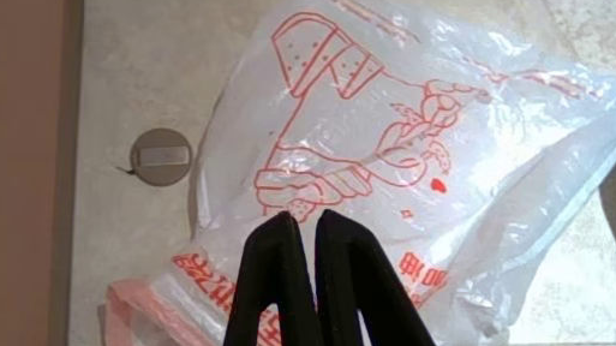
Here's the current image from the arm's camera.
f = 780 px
Q1. Estimate how far the spot at x=437, y=303 lies from the spot at x=605, y=58 in the physical scene. Give it in centimeters. Tell me briefly.
A1. About 34.7 cm apart.

Q2. Give the 3D distance separating the spot at x=479, y=287 and the spot at x=442, y=121. Give it in centimeters. Tell me briefly.
A2. Looks like 16.3 cm.

Q3. Tell me the distance between the camera and the spot at x=437, y=303. Give it in centimeters. Tell me briefly.
A3. Roughly 64.9 cm.

Q4. Is the spot at x=580, y=264 more than 30 cm from where the picture was taken?
A4. Yes

